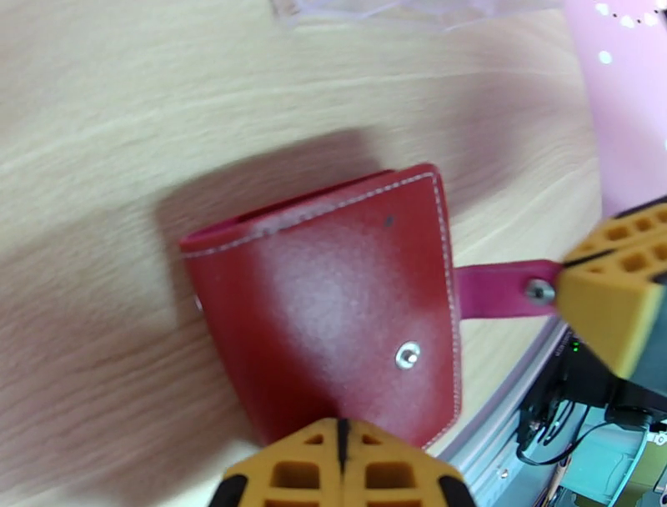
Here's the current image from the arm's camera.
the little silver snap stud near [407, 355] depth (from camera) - 10.2 cm
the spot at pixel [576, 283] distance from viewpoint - 8.9 cm
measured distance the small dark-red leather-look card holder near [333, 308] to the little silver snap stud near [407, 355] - 3.2 cm
